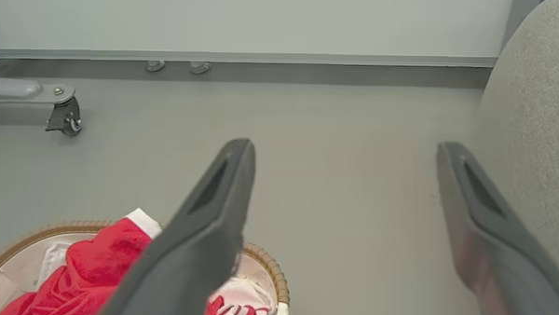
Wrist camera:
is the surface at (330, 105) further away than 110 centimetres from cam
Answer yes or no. no
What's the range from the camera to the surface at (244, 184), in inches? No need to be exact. From the viewpoint of this photo, the surface at (244, 184) is 4 inches away.
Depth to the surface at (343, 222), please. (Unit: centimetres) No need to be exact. The surface at (343, 222) sits 63 centimetres from the camera.
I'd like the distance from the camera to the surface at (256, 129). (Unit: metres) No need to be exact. In camera coordinates, the surface at (256, 129) has a depth of 0.77 metres.
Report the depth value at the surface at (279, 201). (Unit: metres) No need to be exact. The surface at (279, 201) sits 0.66 metres from the camera.
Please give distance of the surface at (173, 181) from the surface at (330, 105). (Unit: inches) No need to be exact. The surface at (330, 105) lies at a distance from the surface at (173, 181) of about 11 inches.
